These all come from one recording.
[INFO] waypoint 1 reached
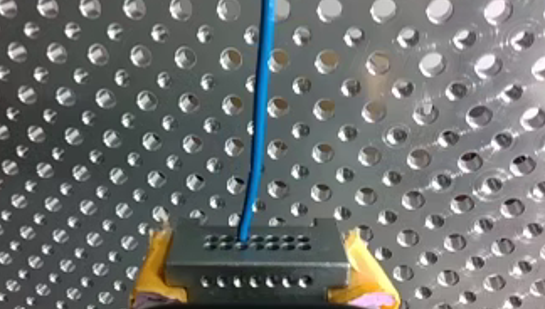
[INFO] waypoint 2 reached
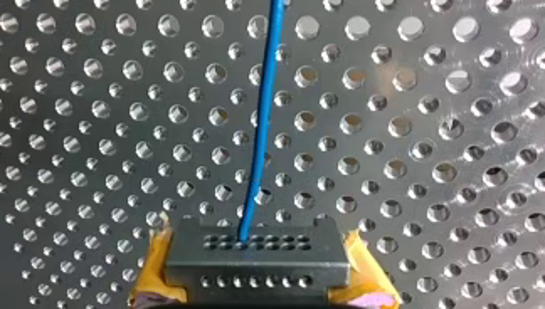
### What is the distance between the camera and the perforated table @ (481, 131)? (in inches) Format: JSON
{"result_in": 8.4}

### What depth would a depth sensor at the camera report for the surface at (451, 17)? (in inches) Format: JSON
{"result_in": 7.8}

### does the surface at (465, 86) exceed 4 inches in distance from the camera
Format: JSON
{"result": true}

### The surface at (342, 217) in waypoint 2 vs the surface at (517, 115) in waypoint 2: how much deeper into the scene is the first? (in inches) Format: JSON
{"result_in": 1.4}

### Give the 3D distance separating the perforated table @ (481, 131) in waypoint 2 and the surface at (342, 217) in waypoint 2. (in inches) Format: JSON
{"result_in": 2.8}

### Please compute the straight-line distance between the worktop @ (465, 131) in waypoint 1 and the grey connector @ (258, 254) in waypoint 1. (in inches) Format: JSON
{"result_in": 5.2}

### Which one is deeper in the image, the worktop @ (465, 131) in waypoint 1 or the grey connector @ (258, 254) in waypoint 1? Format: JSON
{"result": "worktop"}

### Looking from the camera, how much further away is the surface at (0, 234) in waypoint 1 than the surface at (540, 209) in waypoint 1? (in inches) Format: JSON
{"result_in": 2.4}

